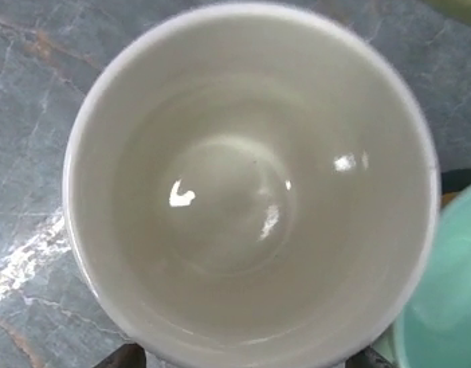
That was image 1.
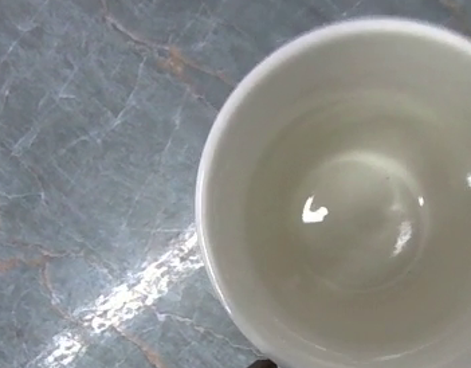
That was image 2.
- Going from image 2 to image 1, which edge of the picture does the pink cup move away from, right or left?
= right
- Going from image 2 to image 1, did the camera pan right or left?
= right
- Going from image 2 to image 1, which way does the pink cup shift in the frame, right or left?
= left
